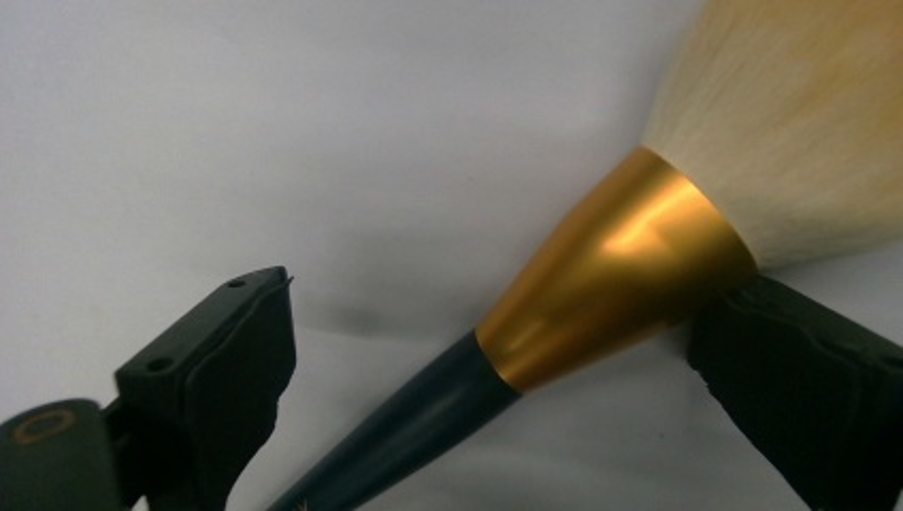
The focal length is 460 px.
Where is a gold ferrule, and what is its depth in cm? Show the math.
Position in the image: (644, 252)
Endpoints: (507, 382), (707, 200)
Apparent span = √((707 - 507)² + (382 - 200)²) = 270 px
True span ≈ 4.8 cm
Distance = focal length × true span / apparent span = 460 × 4.8 / 270 = 8.2 cm
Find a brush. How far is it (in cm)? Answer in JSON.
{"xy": [754, 186], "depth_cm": 7.5}
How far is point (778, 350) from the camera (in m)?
0.067
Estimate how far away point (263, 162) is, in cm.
11.0
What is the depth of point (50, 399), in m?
0.129
